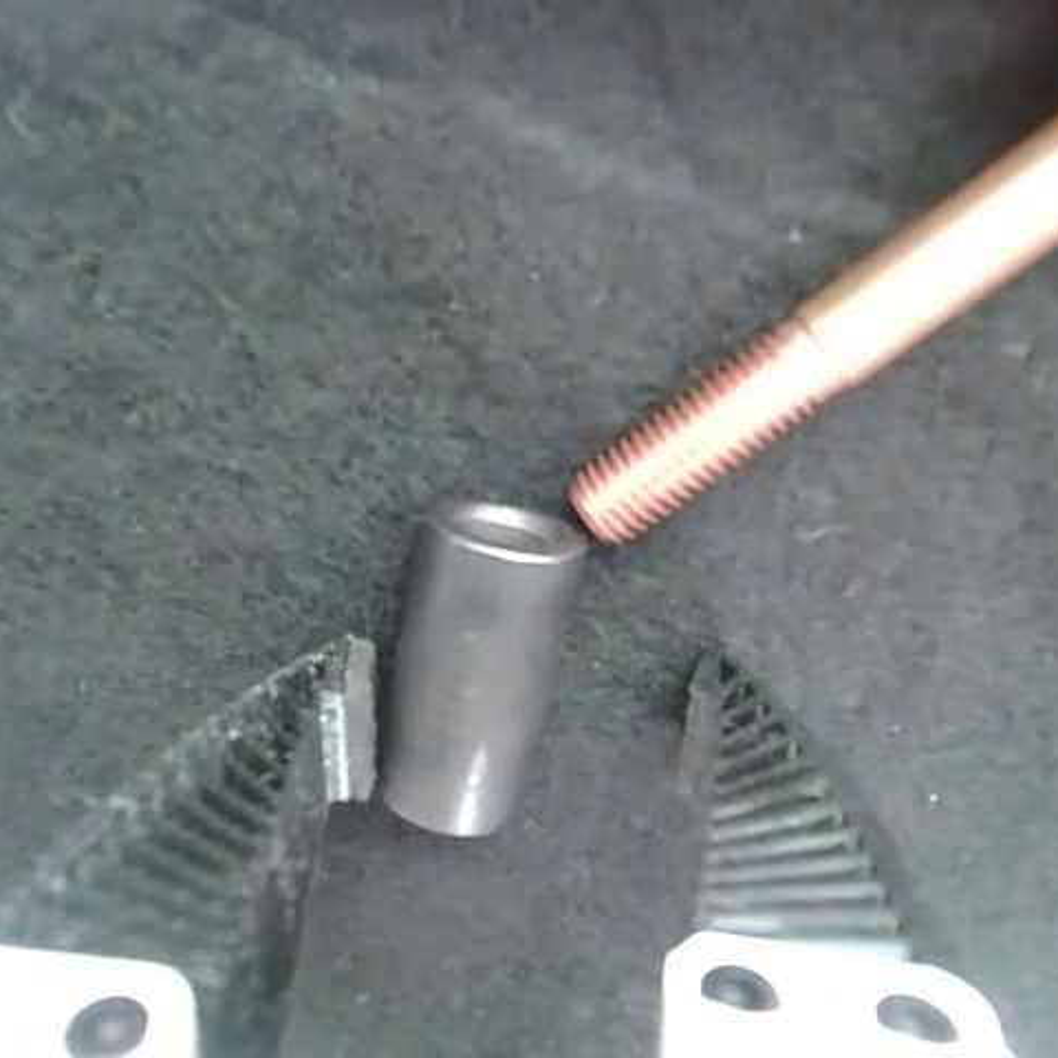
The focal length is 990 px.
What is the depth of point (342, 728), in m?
0.112
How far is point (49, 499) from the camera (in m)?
0.120
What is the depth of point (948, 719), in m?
0.122
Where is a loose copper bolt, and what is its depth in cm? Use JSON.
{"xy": [827, 353], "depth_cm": 10.3}
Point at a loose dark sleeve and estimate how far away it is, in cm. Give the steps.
Location: (481, 662)
Edge pixels: (425, 830), (513, 507)
Size in the image = sqrt((513 - 425)^2 + (830 - 507)^2) = 335 px
True size ≈ 3.9 cm
Distance from the camera = focal length * true size / size in the image = 990 * 3.9 / 335 = 11.5 cm
